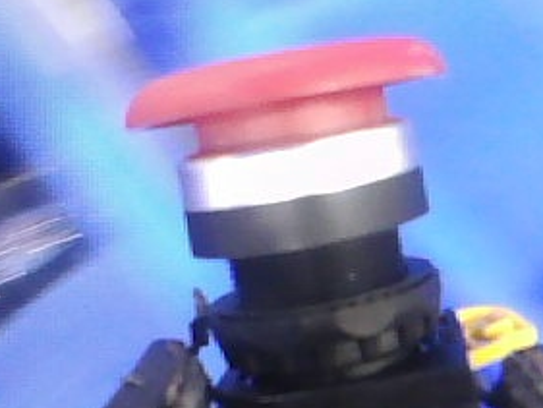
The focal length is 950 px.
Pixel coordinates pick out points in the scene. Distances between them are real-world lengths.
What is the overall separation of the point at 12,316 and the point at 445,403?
0.306 metres

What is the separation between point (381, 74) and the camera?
4.08 inches

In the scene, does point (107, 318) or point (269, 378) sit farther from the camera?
point (107, 318)

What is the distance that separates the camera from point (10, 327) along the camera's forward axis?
38.2 cm

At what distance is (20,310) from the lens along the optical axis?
1.258ft

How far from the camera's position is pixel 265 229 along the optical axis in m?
0.105

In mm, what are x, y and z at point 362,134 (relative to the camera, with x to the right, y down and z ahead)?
(10, -8, 104)

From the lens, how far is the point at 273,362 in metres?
0.108

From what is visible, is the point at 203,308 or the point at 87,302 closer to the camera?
the point at 203,308

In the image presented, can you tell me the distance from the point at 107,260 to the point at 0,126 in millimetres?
66

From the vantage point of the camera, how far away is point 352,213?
10.4cm

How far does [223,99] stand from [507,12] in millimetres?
355

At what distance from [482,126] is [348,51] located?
0.320 metres

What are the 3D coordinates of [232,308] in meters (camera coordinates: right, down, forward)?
(-0.005, 0.012, 0.114)

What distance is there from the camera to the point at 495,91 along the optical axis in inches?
16.40

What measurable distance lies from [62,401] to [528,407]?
0.981ft

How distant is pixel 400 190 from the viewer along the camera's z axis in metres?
0.108

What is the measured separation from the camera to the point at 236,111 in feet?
0.350

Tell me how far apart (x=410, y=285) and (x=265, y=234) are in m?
0.018

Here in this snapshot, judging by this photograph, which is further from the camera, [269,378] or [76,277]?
[76,277]

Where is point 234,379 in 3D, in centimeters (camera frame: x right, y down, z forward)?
(-0.4, 2.1, 11.4)
